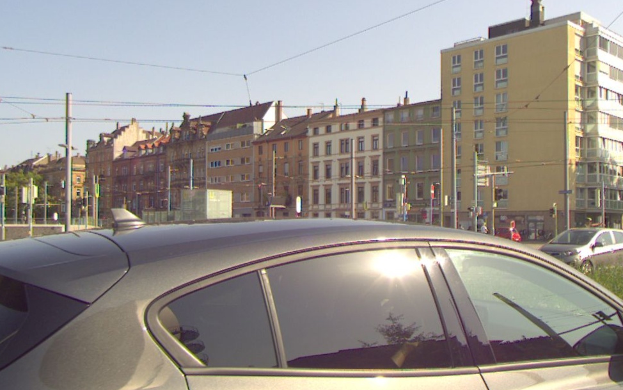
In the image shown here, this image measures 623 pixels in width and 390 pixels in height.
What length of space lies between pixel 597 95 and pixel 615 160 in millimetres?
8525

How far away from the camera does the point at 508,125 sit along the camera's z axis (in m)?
74.1

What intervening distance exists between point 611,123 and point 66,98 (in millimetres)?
66115

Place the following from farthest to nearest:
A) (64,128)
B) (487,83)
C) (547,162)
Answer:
(487,83)
(547,162)
(64,128)

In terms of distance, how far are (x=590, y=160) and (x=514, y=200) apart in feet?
33.2

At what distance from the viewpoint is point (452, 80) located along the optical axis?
7962cm

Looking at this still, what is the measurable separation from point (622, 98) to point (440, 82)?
21290mm

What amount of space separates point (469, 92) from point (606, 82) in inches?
590

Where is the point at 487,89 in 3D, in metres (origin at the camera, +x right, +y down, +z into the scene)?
(20.52, -11.81, 76.16)

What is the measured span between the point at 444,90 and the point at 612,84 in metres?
18.7

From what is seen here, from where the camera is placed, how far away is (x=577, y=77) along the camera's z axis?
239 ft

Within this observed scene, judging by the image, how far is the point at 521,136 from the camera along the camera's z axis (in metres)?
73.1

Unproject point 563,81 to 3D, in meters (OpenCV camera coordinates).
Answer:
(27.01, -11.71, 70.20)

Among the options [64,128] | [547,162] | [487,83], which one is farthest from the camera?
[487,83]

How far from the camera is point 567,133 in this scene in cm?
7045

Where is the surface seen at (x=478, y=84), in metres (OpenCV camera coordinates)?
(19.83, -12.65, 77.30)

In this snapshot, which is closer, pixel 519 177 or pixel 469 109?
pixel 519 177

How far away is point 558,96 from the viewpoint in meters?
70.3

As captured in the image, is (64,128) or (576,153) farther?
(576,153)

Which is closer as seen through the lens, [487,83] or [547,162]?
[547,162]

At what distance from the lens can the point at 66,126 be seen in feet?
93.2

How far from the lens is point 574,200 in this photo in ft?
236

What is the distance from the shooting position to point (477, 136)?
3027 inches
